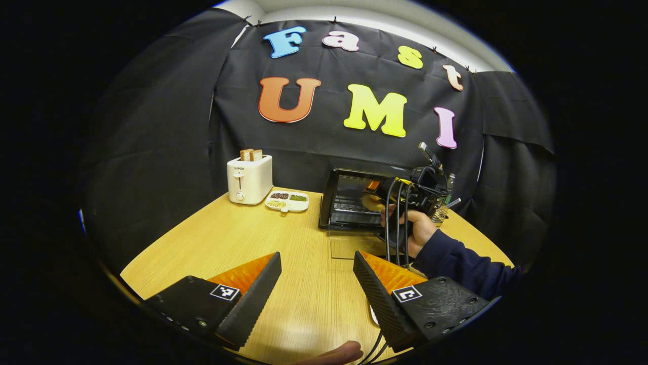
How far back from the lens is the spot at x=353, y=139 in meters?
About 0.745 m.

Between the spot at x=428, y=110 and the spot at x=244, y=166, how far is it in meters?
roughly 0.977 m

Would you say the spot at x=375, y=296 is behind the spot at x=244, y=166, depth-wise, from the camera's view?
nope

How long would a straight line from the spot at x=340, y=235 to the spot at x=428, y=94 be in meters?
approx 0.994 m

Distance from the spot at x=353, y=139 to the spot at x=375, y=296 in meters?
Approximately 0.756 m.

i need the depth for the spot at x=340, y=235
I need it in meters.
The camera is 0.407 m from the spot at x=340, y=235.

What distance is the spot at x=300, y=148 from the camera at in meters?
0.742 m or so.

The spot at x=428, y=94 closer than 0.3 m to the lens?
nope

